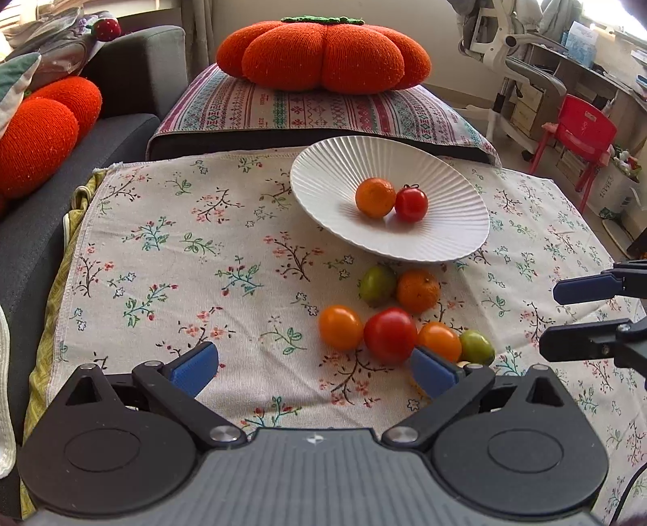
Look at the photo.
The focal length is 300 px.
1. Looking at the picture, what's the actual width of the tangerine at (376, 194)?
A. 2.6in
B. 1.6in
B
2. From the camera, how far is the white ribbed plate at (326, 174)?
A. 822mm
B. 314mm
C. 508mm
B
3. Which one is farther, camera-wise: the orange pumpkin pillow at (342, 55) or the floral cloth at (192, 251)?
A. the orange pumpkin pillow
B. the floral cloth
A
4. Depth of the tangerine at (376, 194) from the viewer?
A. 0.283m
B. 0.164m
A
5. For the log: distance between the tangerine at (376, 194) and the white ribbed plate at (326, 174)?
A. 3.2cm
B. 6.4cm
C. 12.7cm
B
